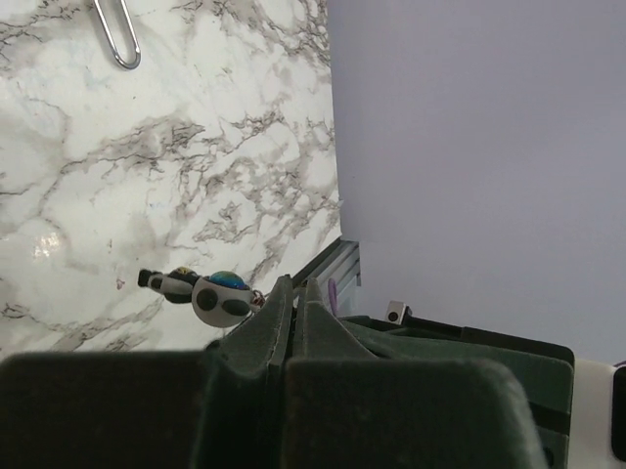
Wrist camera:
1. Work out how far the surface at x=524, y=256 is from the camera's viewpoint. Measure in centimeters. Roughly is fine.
Approx. 60 cm
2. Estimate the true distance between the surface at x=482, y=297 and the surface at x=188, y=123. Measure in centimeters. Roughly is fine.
Approx. 55 cm
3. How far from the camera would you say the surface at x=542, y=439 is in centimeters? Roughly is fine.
Approx. 15 cm
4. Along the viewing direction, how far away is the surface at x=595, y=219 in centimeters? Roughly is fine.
Approx. 54 cm
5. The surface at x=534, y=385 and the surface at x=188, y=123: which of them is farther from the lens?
The surface at x=188, y=123
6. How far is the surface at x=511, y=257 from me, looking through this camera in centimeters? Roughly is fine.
Approx. 60 cm
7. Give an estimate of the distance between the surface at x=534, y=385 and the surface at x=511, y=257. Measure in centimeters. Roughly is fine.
Approx. 49 cm
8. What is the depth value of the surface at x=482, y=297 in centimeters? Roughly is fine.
Approx. 65 cm
